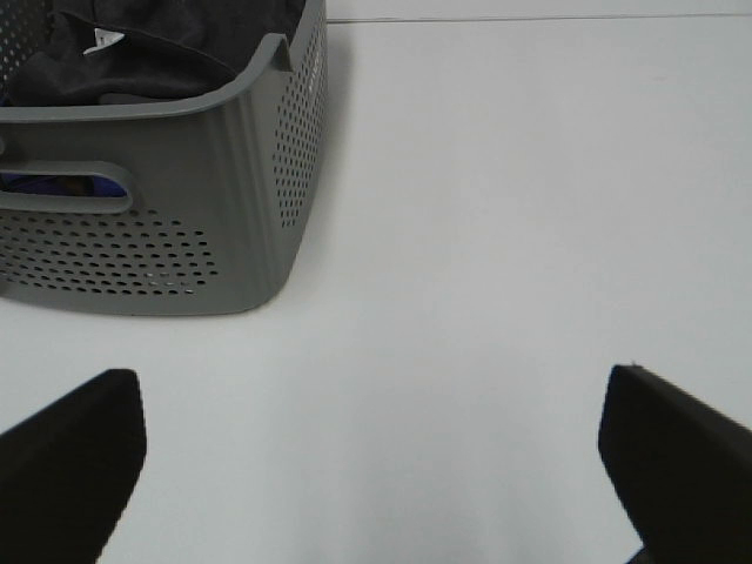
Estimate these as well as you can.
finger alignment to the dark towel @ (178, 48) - 14.2 centimetres to the left, then 6.3 centimetres up
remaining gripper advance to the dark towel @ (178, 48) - 36.8 centimetres
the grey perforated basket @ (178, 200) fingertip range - 23.7 centimetres
